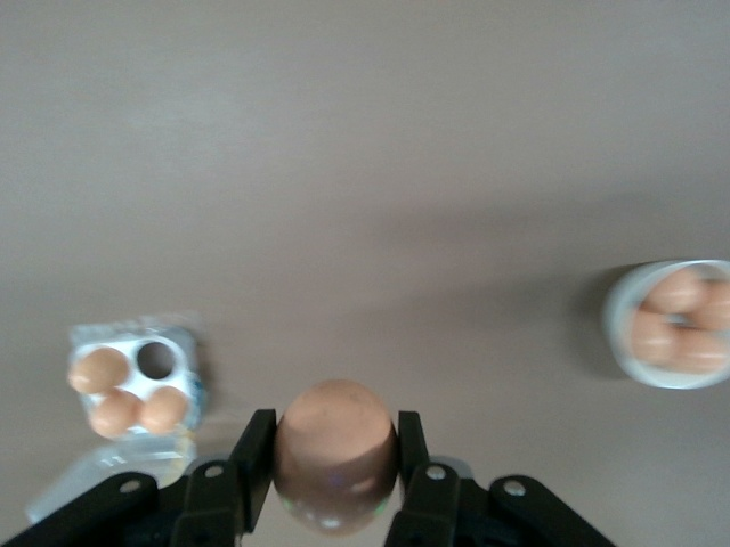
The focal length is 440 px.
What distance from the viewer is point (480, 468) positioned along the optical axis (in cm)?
46.9

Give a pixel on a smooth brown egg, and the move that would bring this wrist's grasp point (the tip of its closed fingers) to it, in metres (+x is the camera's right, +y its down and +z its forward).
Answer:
(337,450), offset (0.001, -0.004, -0.025)

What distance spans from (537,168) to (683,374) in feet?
0.740

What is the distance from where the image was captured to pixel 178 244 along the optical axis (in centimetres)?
40.6

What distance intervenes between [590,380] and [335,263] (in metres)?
0.280

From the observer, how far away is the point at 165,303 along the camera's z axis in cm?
42.1

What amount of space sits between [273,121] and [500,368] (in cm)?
31.5

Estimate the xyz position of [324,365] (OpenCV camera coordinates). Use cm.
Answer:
(-4.3, 8.9, 43.7)

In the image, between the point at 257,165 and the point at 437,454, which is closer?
the point at 257,165

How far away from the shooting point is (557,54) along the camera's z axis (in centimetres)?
36.2

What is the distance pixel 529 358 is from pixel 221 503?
15.13 inches

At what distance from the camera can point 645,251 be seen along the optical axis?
0.404 meters

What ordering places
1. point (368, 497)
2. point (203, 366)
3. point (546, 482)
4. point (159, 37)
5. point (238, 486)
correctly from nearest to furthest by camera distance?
point (238, 486) → point (368, 497) → point (159, 37) → point (203, 366) → point (546, 482)

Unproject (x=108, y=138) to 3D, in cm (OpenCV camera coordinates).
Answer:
(-22.6, -12.0, 38.2)

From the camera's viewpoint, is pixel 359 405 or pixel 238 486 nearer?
pixel 238 486

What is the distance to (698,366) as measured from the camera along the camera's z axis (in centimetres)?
38.5

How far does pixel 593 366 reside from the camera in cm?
43.6

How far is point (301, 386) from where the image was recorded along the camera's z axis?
0.444 m
